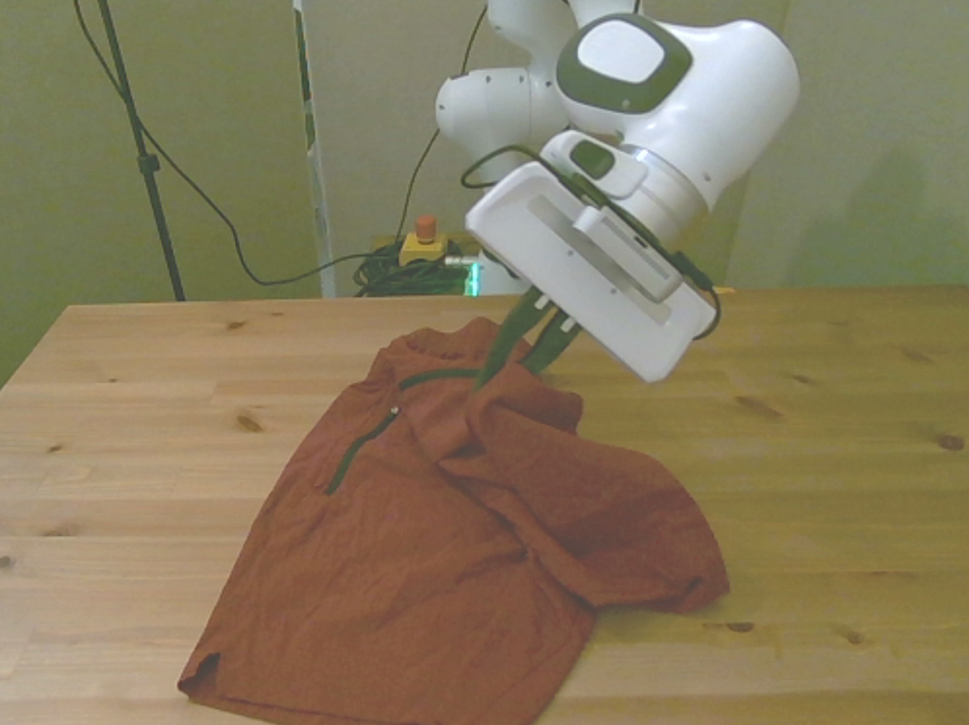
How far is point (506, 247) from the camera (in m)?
0.571
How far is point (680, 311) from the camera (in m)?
0.583
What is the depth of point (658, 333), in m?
0.585
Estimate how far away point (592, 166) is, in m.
0.552
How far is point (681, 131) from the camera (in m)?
0.550
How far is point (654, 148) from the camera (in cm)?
55.2
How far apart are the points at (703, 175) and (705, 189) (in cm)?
1.0
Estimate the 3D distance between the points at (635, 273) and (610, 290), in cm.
2.4
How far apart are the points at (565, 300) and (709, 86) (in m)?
0.183
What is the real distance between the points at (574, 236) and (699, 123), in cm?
11.6
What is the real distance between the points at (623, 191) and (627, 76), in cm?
9.0
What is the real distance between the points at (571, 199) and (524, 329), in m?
0.104
